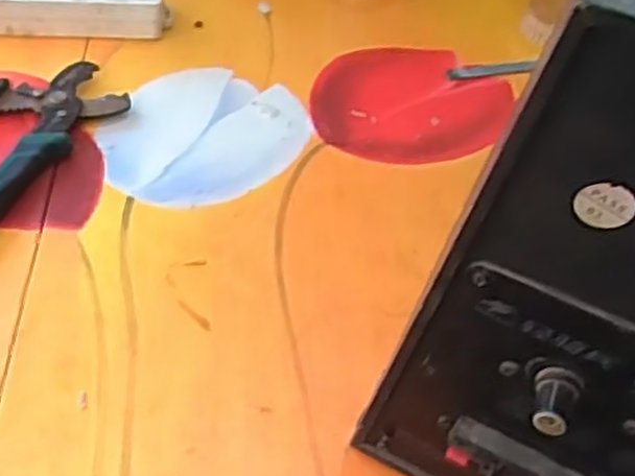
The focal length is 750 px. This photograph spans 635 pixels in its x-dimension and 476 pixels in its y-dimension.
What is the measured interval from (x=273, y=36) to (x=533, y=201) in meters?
0.369

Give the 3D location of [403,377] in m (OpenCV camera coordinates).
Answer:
(0.032, 0.055, 0.305)

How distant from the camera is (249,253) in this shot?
0.414 m

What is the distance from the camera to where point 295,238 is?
431 mm

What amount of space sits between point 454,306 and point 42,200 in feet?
0.812

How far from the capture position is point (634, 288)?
0.233 metres

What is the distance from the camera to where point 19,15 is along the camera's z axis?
0.486 metres

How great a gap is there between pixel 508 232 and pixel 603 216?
0.027m

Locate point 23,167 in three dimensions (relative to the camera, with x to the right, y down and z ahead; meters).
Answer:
(-0.165, -0.040, 0.402)

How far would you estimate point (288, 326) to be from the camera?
0.388 metres

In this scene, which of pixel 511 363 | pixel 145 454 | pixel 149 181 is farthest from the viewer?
pixel 149 181

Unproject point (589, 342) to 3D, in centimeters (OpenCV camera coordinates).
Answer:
(8.2, 3.3, 25.2)

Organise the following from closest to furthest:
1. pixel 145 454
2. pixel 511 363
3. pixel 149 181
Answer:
1. pixel 511 363
2. pixel 145 454
3. pixel 149 181

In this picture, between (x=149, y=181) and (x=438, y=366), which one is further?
(x=149, y=181)

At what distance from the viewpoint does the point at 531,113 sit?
212mm

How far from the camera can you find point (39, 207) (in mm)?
402

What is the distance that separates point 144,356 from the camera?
1.163ft

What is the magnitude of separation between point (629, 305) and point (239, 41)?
37.9cm

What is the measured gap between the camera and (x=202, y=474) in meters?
0.323

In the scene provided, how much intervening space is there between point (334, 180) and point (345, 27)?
17.4 centimetres

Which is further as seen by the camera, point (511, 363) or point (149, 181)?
point (149, 181)

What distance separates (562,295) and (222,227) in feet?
0.720

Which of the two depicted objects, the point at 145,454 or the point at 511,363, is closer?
the point at 511,363
